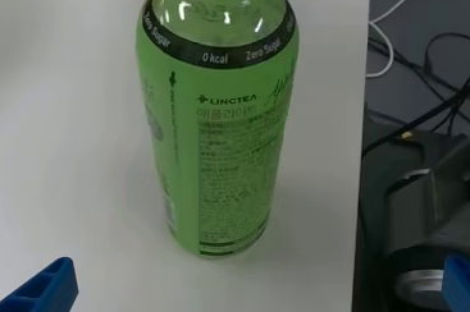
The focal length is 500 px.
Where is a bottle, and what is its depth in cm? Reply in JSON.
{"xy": [217, 58], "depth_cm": 17.0}
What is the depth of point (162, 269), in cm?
29.3
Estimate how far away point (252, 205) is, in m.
0.255
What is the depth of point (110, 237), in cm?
30.3
